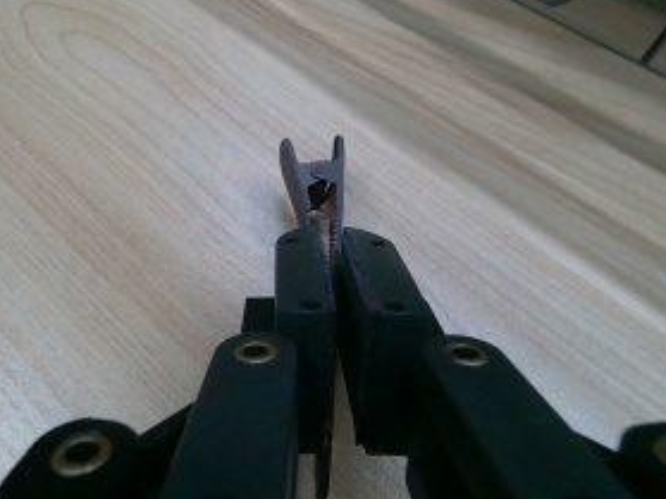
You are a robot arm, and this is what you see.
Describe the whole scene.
A black robotic gripper reaches in from the bottom of the view, with its two fingers close together around a small dark metal clip. Beneath them is a pale surface with wood grain. A darker area with lines is partly visible in the top right corner.
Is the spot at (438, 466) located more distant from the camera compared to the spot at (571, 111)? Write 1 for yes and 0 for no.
0
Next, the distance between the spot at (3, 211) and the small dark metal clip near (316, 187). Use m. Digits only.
0.079
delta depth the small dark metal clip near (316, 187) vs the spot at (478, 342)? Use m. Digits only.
0.036
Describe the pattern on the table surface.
Light wood grain
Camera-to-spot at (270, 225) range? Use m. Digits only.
0.126
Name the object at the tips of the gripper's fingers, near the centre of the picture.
A small dark metal clip
